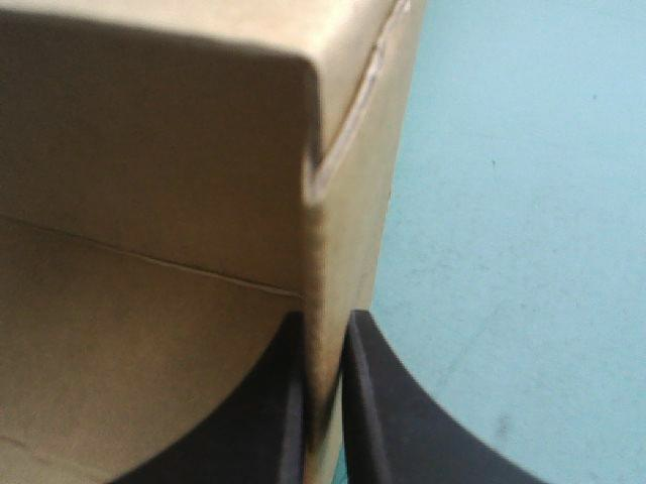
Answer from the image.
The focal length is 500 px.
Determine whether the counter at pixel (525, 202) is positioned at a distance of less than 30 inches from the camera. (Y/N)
Y.

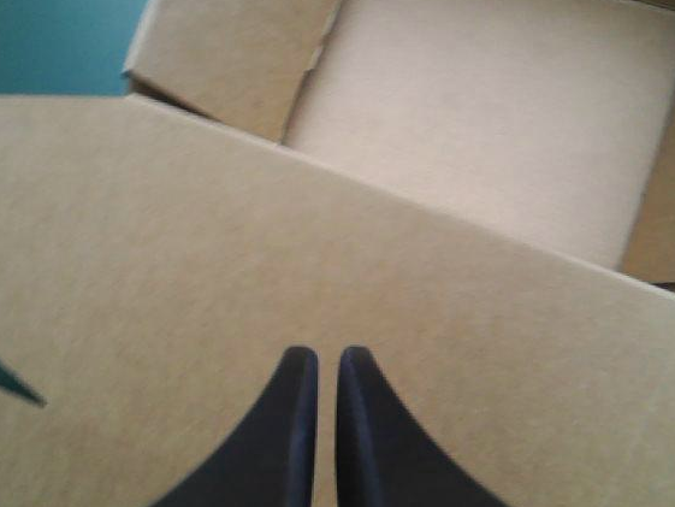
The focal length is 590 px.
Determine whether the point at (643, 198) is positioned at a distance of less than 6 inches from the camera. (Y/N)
N.

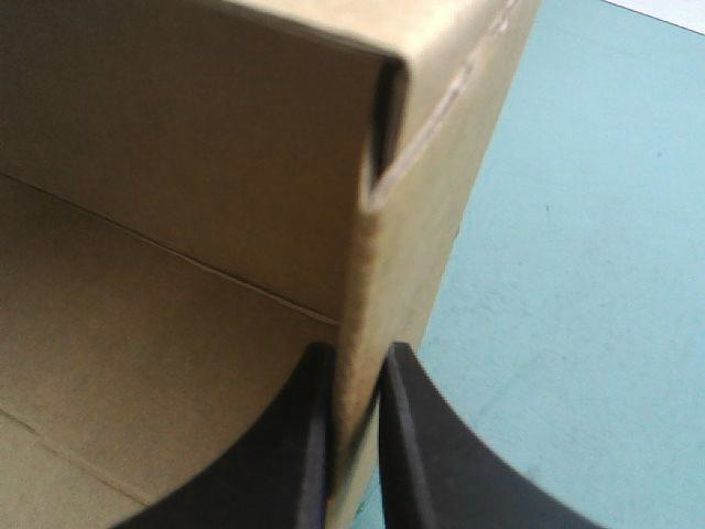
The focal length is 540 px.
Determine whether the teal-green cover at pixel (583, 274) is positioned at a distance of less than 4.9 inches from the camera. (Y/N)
N.

